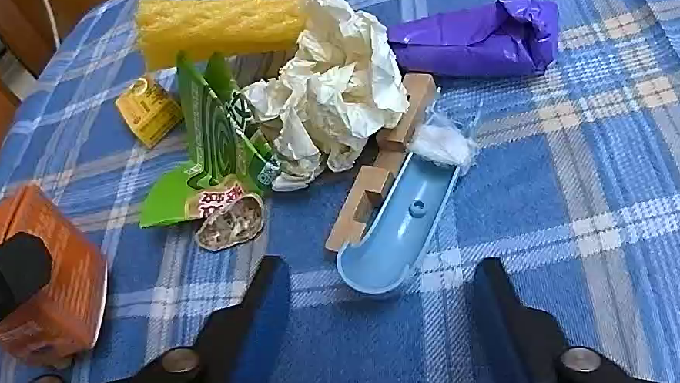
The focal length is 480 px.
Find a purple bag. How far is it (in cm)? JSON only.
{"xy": [505, 37], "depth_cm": 16.0}
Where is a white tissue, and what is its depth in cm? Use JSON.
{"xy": [339, 89], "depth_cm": 13.9}
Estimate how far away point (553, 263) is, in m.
0.127
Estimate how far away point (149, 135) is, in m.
0.220
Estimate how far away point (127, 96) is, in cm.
23.3
